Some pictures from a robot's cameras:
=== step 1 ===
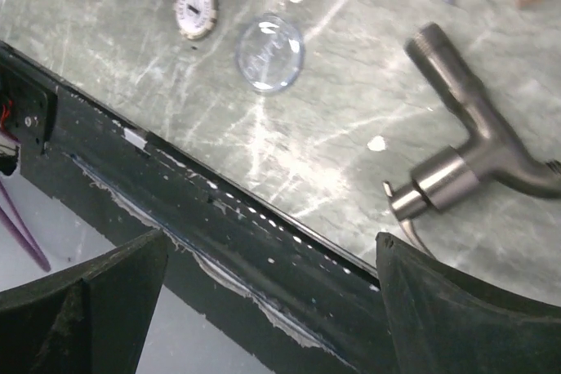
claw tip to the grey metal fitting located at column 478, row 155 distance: 11.1 cm
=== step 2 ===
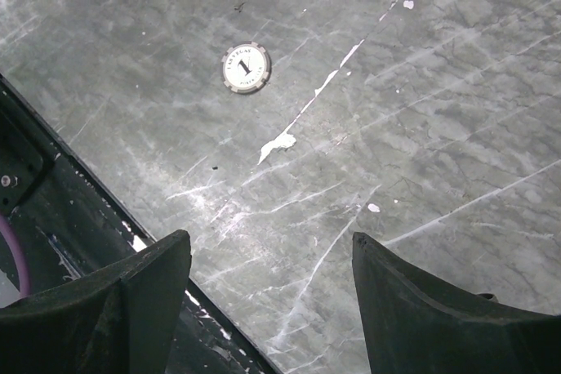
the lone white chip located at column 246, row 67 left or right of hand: Left
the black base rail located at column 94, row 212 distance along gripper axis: 9.9 cm
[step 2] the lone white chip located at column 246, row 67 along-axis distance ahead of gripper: 16.4 cm
